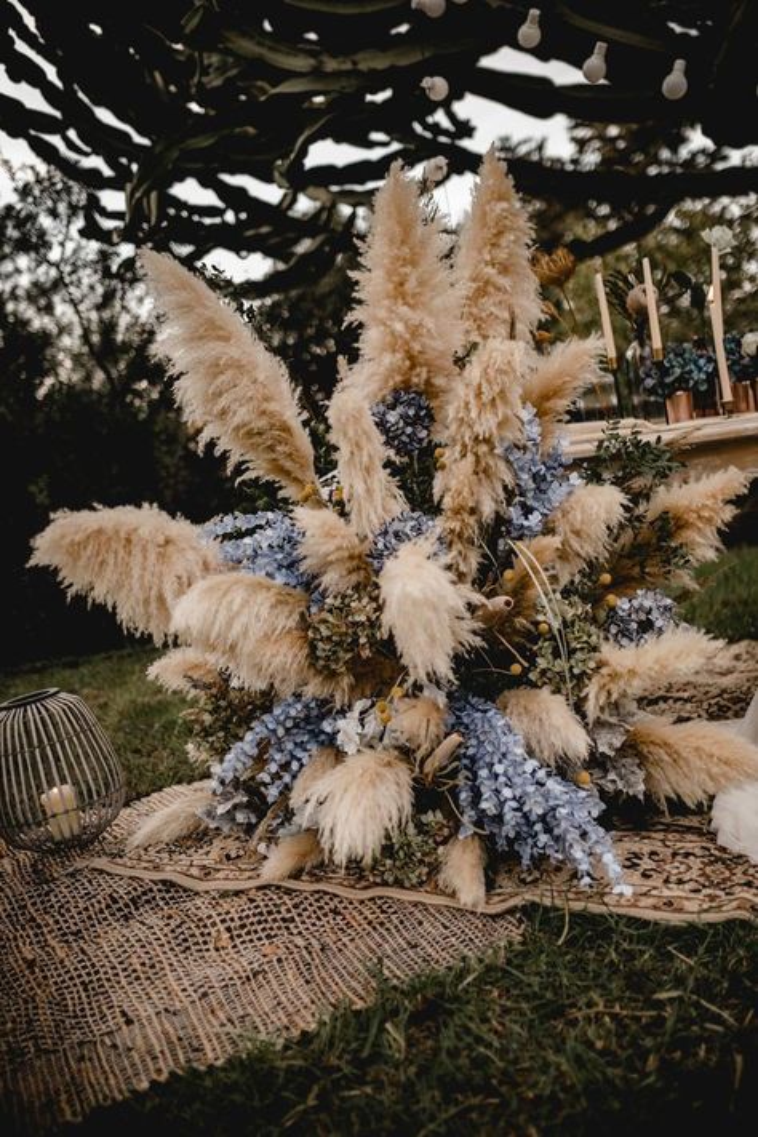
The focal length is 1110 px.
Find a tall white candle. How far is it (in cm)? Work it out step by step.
Pixel: (718, 328)
Edges: (712, 245), (725, 405)
Size in pixels = √((725 − 712)² + (405 − 245)²) = 161 px
Physical size ≈ 30.9 cm
Depth = focal length × physical size / size in pixels = 1110 × 30.9 / 161 = 213.0 cm
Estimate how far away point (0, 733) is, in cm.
178.5
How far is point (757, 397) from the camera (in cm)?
245.3
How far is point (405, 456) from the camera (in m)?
1.672
